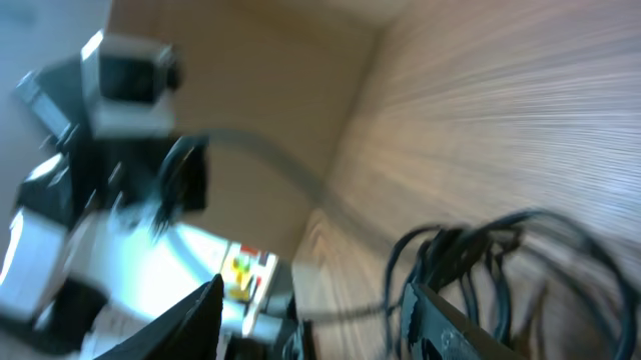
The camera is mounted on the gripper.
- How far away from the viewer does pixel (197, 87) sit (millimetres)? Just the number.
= 946
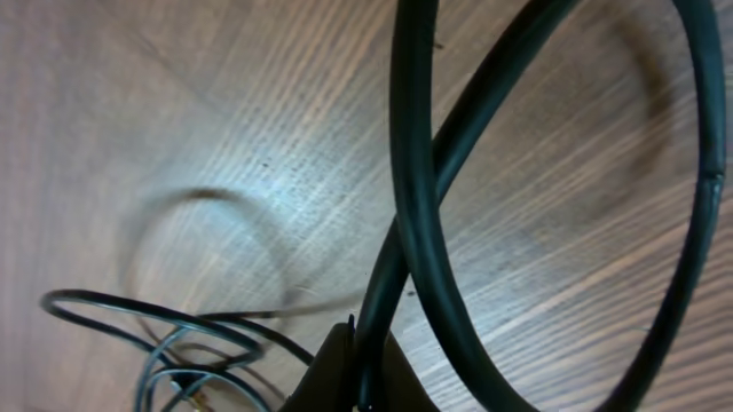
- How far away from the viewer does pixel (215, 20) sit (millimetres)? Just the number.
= 138
